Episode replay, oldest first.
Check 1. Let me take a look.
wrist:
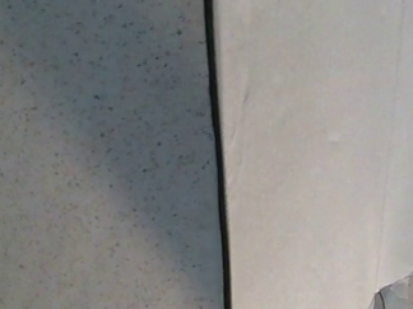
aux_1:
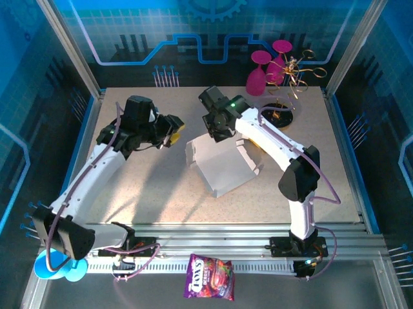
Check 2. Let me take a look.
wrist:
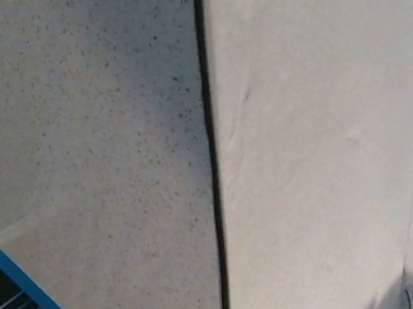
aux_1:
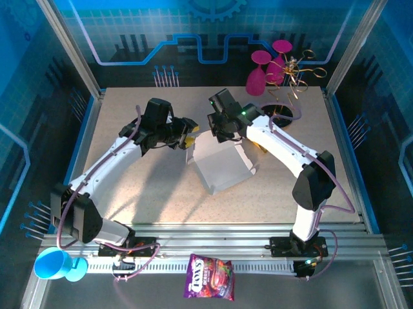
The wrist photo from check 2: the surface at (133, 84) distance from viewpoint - 37 cm
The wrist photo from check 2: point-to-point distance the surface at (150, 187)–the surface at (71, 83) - 11 cm
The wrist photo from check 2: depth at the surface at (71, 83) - 42 cm
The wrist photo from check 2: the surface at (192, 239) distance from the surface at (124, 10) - 19 cm
